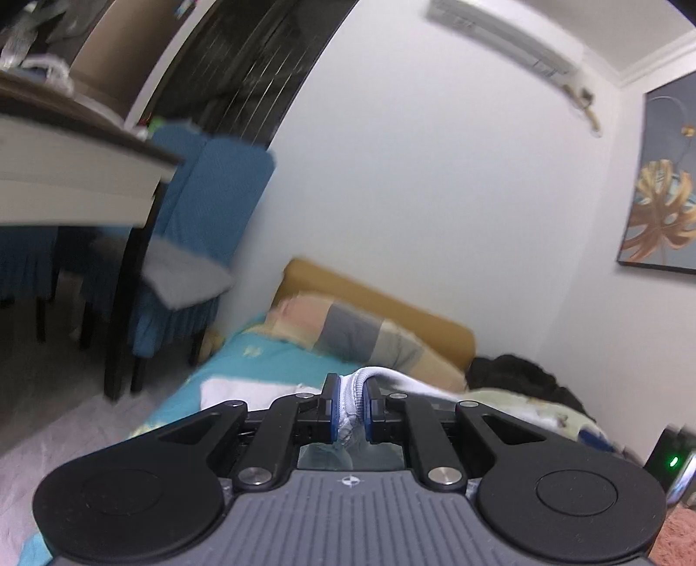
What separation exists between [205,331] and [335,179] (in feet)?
2.742

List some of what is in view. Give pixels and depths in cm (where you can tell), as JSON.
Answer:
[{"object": "teal bed", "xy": [226, 362], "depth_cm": 63.4}, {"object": "garment", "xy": [350, 392]}, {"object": "green blanket", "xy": [522, 405], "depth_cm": 60.6}]

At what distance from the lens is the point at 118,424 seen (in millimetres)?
716

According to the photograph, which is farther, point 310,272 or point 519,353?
point 519,353

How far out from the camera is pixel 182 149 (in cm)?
115.9

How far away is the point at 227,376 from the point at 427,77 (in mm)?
1421

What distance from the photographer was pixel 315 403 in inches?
4.27

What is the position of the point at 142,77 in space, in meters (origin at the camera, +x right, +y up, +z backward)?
(-1.143, 1.244, -1.173)

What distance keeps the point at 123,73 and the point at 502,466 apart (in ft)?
6.435

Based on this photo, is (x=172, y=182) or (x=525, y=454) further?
(x=172, y=182)

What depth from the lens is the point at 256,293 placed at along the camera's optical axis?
4.417 ft

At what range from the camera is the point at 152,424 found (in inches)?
15.11

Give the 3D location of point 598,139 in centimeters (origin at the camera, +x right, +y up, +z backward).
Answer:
(129.6, 86.3, -115.6)

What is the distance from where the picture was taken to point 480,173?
4.078 ft

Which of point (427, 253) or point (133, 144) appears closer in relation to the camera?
point (133, 144)

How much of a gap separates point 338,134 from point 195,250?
750 millimetres

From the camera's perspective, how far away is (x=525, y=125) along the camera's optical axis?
1.186 metres

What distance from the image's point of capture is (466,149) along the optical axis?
48.30 inches
